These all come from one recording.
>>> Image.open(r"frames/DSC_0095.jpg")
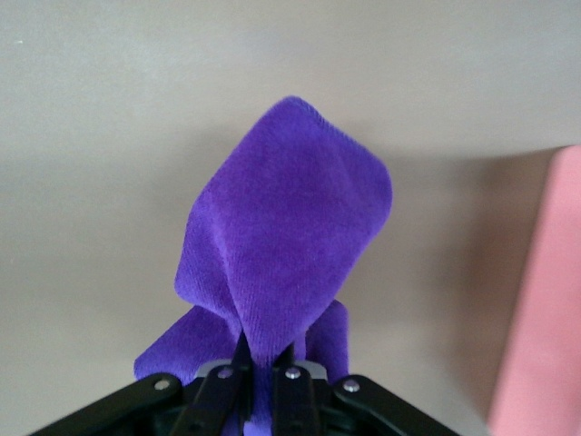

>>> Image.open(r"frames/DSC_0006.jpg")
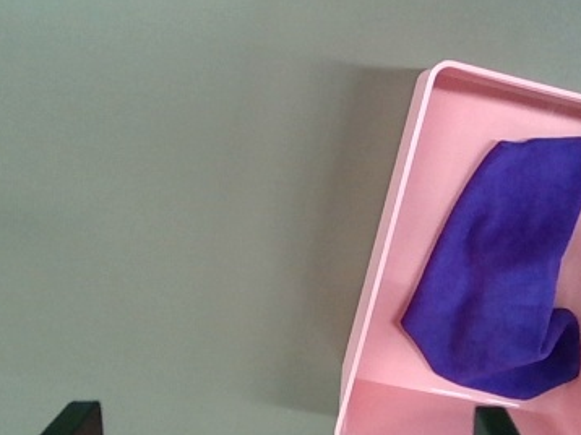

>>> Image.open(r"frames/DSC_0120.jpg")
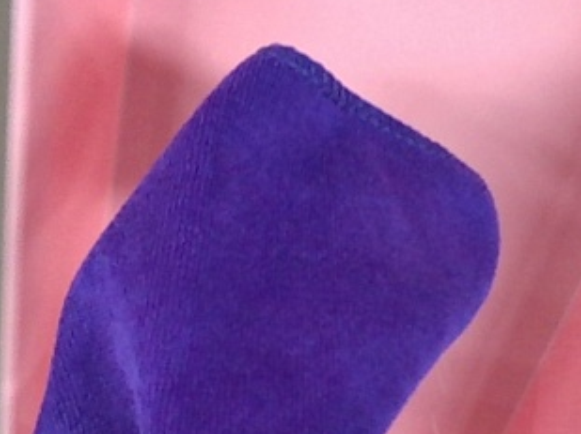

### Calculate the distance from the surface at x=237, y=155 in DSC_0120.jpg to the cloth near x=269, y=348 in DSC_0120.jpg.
~4.3 cm.

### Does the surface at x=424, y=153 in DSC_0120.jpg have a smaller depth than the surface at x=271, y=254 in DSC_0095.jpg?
No.

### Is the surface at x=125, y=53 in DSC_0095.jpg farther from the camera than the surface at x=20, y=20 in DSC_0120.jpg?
Yes.

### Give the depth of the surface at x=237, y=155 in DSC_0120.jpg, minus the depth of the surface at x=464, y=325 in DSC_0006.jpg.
-41.6 cm.

